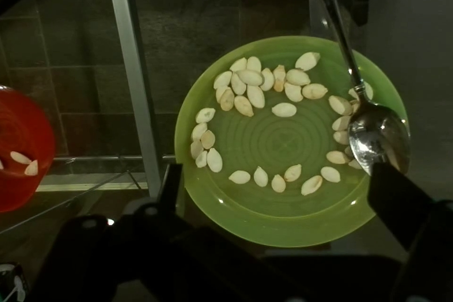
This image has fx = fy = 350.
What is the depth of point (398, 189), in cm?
13.6
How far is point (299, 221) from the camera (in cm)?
32.1
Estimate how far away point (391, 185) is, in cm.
14.1
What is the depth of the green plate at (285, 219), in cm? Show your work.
Real size ≈ 18.2 cm
Opposite edges: (249, 43), (287, 246)
Size in pixels = √((287 - 249)² + (246 - 43)²) = 207 px
Depth = focal length · real size / size in pixels = 350 · 18.2 / 207 = 30.8 cm
